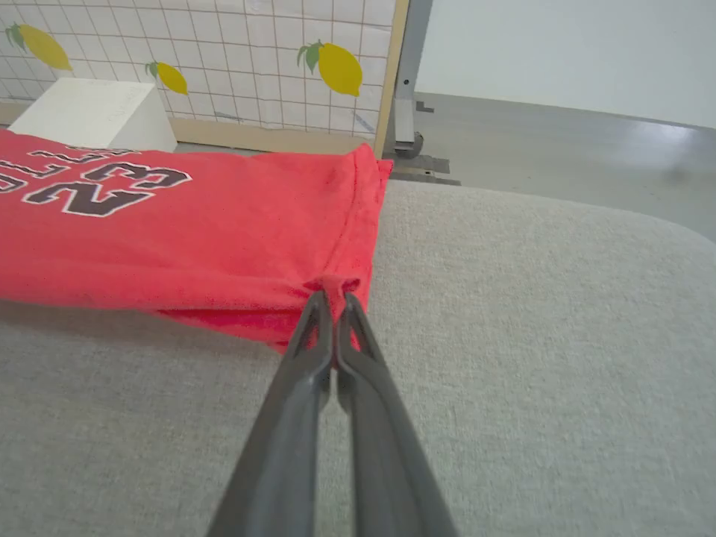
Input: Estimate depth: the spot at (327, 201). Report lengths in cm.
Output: Roughly 23.2 centimeters from the viewpoint.
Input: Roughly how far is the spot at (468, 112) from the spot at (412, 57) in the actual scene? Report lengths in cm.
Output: Approximately 21.3 centimeters.
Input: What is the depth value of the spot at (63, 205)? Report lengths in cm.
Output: I'd estimate 21.0 centimeters.
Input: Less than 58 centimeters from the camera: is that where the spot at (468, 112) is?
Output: No.
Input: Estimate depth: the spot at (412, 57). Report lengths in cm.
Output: I'd estimate 78.9 centimeters.
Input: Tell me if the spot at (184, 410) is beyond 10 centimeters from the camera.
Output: Yes.
